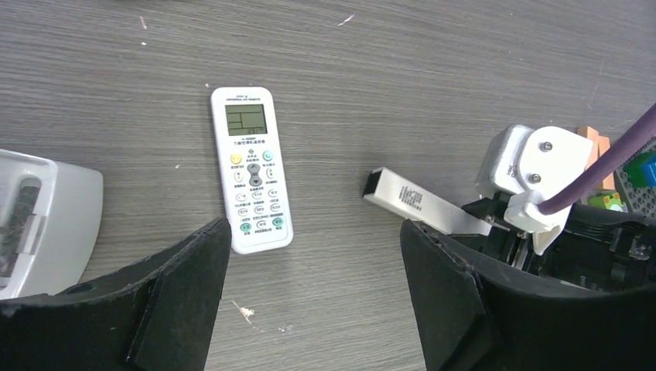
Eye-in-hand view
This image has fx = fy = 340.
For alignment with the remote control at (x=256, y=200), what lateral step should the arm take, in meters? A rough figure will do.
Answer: left 0.05 m
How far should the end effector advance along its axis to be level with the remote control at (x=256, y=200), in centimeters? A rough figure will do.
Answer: 8 cm
